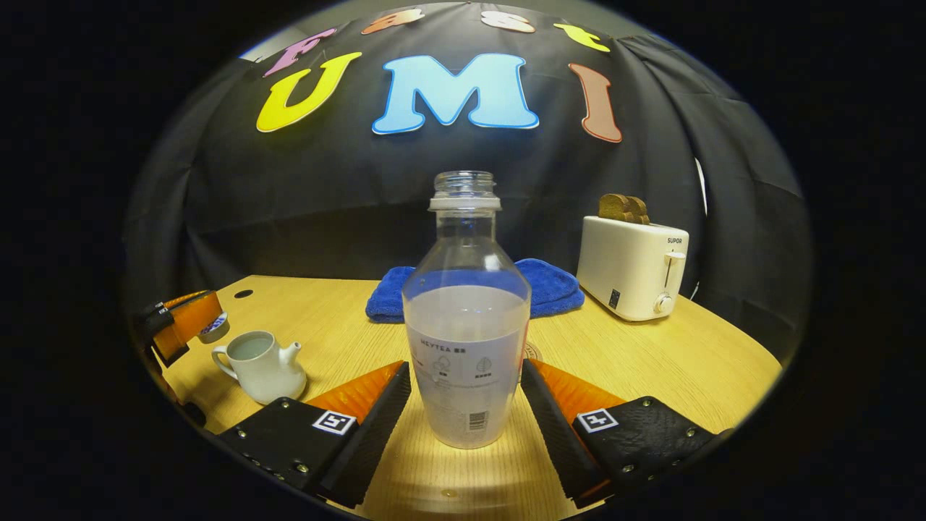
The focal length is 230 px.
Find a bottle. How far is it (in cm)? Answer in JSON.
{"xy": [466, 319], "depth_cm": 8.4}
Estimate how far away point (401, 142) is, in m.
0.39
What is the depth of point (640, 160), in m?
0.44
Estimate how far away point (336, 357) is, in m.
0.23
